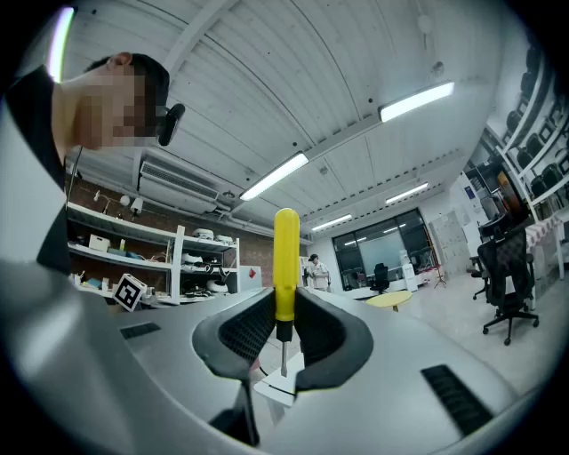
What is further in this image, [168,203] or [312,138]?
[168,203]

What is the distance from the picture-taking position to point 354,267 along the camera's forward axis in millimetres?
4849

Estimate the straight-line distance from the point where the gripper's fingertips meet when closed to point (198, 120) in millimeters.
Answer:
2041

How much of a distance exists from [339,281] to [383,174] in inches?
160.89

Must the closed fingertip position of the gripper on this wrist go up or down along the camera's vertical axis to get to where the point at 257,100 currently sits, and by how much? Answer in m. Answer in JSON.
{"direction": "up", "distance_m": 1.445}

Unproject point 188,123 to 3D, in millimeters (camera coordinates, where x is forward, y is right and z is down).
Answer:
(1240, -1212, -1252)

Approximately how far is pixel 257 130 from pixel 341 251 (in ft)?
17.259

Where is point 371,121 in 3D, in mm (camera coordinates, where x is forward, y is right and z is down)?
(1342, 1131, -1351)

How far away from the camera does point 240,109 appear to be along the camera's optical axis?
1.257 metres

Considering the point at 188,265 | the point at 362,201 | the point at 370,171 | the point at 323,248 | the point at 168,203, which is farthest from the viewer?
the point at 323,248

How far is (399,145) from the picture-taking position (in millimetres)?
1817

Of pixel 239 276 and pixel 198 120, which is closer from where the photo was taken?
pixel 198 120

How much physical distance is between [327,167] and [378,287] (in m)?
3.913

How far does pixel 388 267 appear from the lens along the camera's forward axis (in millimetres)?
4029

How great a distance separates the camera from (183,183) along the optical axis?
1.875m

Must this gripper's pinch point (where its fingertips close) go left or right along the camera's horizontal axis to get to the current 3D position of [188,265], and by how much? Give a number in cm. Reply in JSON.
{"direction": "left", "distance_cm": 137.8}

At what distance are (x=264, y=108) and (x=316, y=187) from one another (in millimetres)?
1929

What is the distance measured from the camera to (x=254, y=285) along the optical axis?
2424mm

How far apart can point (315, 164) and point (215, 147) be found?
163.8 centimetres

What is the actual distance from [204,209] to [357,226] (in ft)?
17.441

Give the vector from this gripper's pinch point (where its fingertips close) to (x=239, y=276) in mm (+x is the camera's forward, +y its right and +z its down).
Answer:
(2096, -798, 884)

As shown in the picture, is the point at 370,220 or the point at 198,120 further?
the point at 370,220

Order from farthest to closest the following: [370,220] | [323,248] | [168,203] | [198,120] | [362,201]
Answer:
[323,248] > [370,220] > [362,201] > [168,203] > [198,120]

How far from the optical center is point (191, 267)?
162.4cm

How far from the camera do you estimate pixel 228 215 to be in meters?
2.817

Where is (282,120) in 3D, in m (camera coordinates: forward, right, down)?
(1.463, -0.041, -1.310)

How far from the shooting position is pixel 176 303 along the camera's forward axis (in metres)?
1.294
